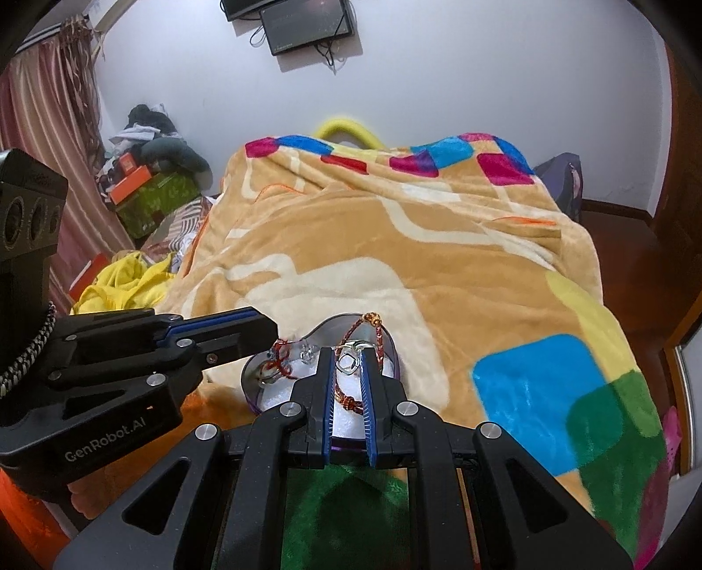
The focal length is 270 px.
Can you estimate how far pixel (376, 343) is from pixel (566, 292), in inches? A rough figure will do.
Roughly 7 inches.
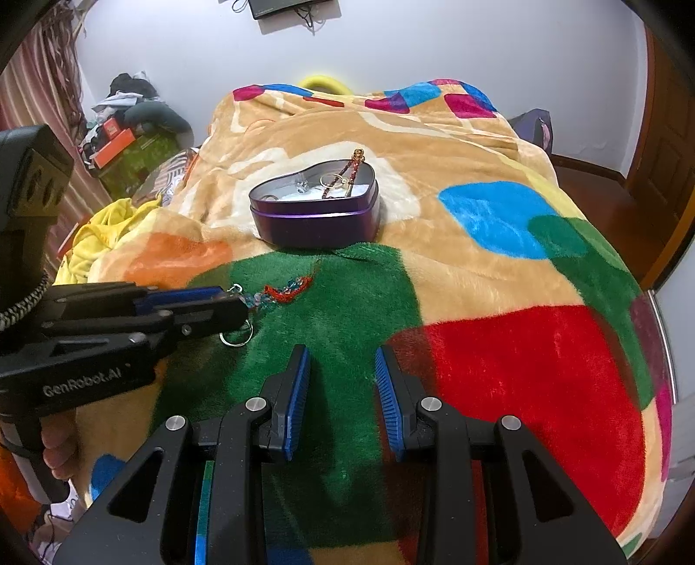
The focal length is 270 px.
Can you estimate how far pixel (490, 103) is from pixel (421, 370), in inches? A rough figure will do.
Roughly 27 inches.
